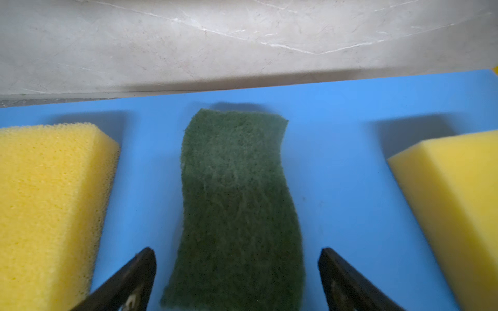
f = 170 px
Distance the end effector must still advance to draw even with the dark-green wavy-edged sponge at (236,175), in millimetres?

29 mm

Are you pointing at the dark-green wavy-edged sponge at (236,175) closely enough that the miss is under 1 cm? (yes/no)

No

